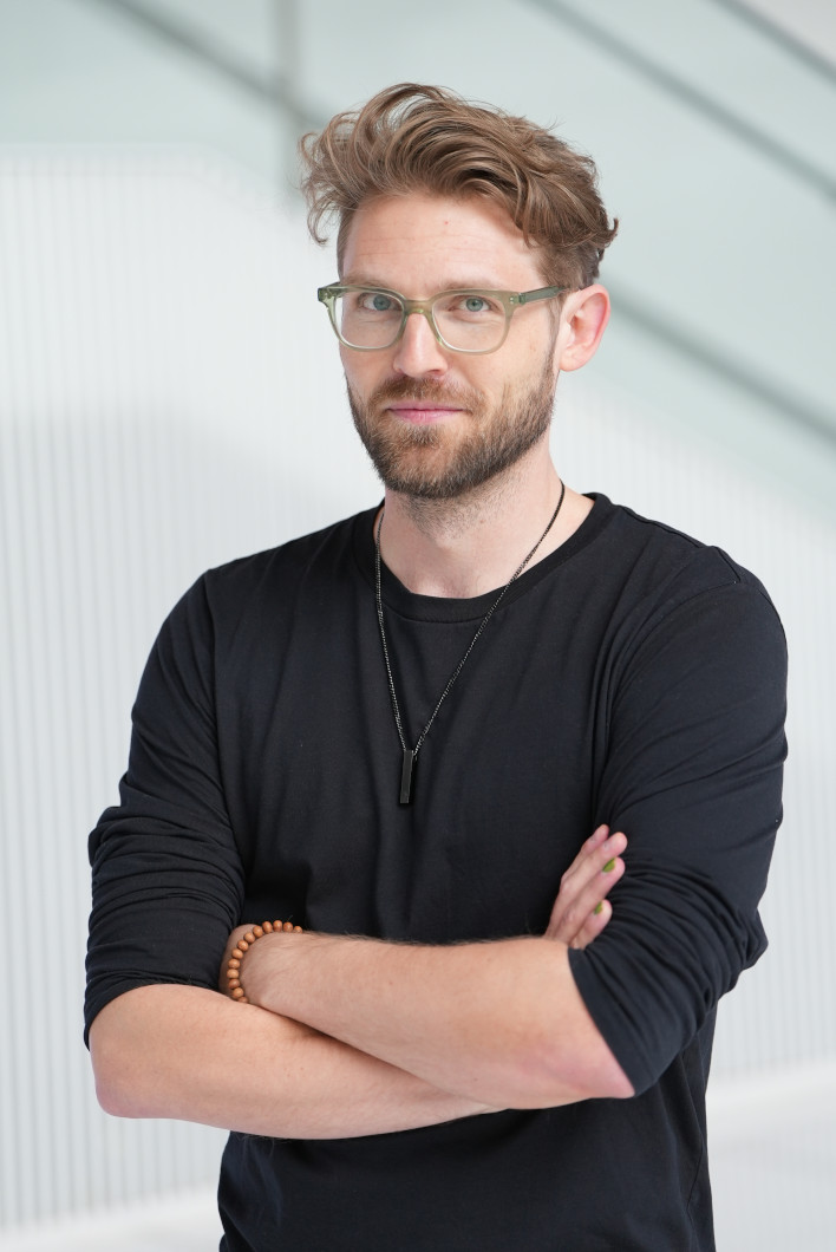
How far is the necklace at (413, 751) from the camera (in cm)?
266.0
